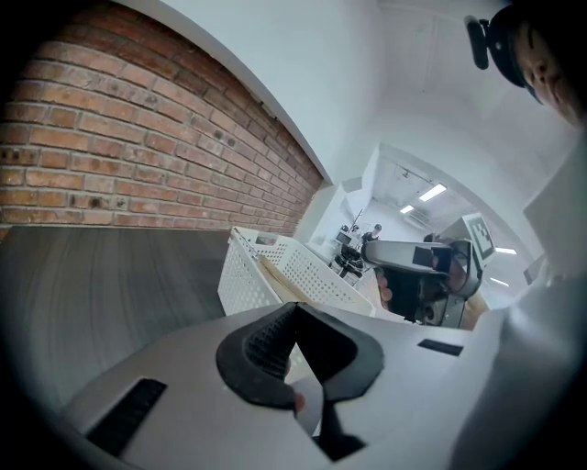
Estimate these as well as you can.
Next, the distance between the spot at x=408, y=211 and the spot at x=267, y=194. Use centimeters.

616.0

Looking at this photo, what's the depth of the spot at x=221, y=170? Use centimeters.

56.2

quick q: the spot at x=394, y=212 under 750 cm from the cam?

yes

